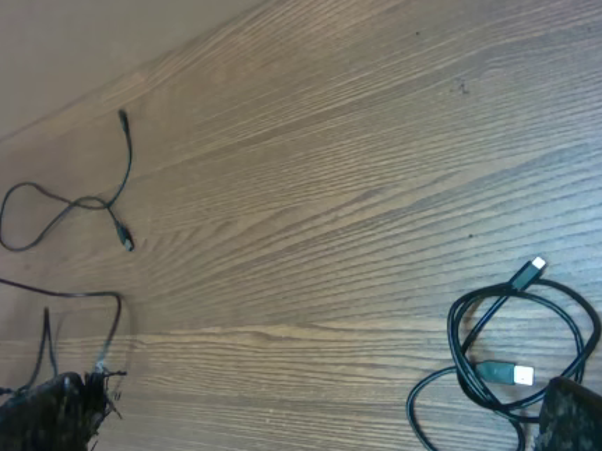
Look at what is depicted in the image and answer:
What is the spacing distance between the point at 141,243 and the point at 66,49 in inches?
11.16

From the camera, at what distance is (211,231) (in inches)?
21.03

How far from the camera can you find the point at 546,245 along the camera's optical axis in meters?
0.332

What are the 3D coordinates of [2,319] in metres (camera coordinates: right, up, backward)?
(-0.509, -0.160, -0.790)

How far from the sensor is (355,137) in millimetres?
441

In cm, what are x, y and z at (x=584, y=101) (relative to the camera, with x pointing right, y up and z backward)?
(21.4, 9.4, -33.1)

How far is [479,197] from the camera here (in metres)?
0.366

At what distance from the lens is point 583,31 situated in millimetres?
338

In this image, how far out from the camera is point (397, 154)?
41.4cm

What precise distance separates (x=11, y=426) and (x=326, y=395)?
0.378m

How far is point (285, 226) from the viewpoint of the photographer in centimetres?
47.4

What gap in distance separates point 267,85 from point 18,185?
0.562 meters

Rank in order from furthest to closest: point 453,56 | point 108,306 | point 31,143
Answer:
1. point 31,143
2. point 108,306
3. point 453,56

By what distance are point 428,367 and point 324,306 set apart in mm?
112

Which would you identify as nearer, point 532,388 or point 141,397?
point 532,388

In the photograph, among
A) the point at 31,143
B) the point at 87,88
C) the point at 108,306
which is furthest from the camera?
the point at 31,143

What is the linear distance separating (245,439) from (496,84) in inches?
16.33

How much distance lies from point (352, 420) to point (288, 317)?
115 millimetres

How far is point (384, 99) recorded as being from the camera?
0.428 meters

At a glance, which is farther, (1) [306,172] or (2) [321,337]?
(1) [306,172]

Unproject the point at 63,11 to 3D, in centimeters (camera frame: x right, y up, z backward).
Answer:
(-28.2, 25.4, -55.3)

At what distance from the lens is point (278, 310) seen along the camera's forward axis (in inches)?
18.28

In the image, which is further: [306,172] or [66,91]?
[66,91]
